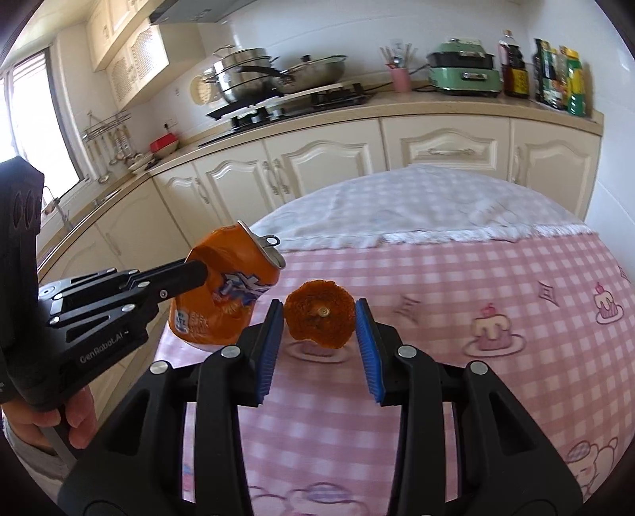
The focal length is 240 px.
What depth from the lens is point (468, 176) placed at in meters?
0.344

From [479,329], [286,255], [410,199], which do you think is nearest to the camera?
[479,329]

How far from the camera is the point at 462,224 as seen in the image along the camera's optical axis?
0.257m

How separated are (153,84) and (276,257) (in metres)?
1.766

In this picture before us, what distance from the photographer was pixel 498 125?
498 mm

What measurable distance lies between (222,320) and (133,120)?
2093mm

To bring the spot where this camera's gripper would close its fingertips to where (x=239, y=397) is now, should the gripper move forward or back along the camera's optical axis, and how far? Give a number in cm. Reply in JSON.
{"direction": "back", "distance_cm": 6.5}

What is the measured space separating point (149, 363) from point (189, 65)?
1858mm

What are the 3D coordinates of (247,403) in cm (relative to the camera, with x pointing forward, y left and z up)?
(6.5, 2.3, -5.1)

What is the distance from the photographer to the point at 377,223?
30.3cm

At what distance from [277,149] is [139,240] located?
925 millimetres

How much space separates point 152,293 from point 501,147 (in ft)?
2.701

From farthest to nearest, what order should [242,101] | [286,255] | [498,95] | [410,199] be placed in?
[242,101]
[498,95]
[410,199]
[286,255]

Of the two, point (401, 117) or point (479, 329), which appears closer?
point (479, 329)

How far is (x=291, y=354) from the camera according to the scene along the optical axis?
19.0 cm

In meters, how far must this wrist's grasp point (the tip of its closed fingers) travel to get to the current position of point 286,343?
0.091

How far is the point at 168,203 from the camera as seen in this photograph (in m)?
1.218

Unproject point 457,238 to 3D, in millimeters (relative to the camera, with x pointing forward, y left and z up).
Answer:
(242, -154, 7)

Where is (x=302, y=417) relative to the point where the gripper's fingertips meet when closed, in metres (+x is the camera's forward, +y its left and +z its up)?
(0.014, 0.013, -0.087)

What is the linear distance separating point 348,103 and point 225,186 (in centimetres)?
61.5

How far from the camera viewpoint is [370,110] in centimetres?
62.3

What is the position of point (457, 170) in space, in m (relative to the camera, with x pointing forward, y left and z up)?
(0.367, -0.243, 0.131)

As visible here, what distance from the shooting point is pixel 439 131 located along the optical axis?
588 millimetres

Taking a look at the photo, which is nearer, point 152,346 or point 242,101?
point 242,101

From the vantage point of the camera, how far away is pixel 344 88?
0.879 meters

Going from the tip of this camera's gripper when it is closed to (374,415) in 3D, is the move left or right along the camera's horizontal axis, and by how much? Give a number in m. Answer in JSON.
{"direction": "right", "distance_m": 0.036}

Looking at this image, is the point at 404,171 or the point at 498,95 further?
the point at 498,95
